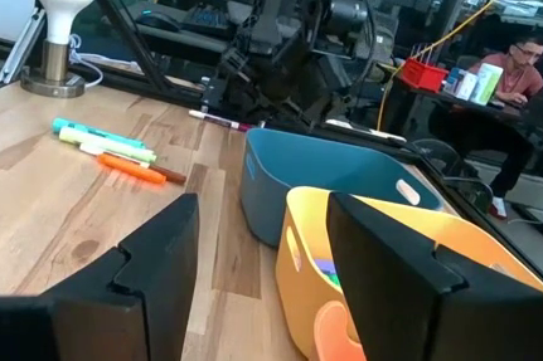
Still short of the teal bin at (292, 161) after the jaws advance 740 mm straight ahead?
No.
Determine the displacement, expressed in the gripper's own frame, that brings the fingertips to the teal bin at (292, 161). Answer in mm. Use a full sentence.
In the end effector's own frame, reaching the teal bin at (292, 161) takes a move of 74 mm right, 149 mm down and 373 mm forward.
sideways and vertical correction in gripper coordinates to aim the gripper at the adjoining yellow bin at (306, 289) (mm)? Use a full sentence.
The in-plane displacement from the gripper axis to the adjoining yellow bin at (306, 289) amounts to 47 mm right and 141 mm down.
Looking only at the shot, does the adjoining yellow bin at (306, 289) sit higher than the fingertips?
No.
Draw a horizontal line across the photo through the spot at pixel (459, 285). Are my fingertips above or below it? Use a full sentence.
In the photo, the fingertips are above the spot at pixel (459, 285).
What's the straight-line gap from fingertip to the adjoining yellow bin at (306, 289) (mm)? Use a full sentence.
The adjoining yellow bin at (306, 289) sits 199 mm from the gripper's fingertips.
